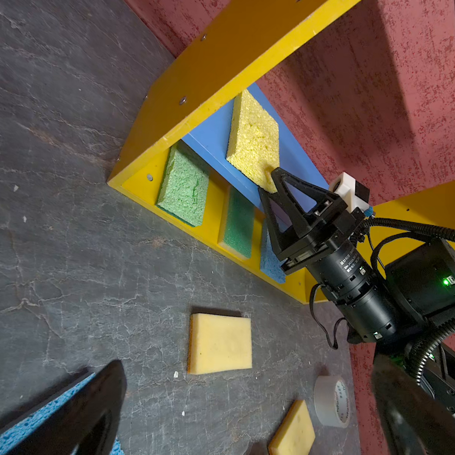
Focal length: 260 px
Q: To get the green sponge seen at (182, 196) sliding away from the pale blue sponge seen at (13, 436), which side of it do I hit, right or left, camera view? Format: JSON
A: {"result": "left"}
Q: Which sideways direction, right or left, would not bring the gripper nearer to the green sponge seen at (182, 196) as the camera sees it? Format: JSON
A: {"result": "right"}
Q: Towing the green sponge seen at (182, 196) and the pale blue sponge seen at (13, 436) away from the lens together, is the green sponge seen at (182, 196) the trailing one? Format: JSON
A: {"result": "no"}
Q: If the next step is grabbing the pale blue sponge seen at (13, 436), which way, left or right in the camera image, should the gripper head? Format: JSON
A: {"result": "left"}
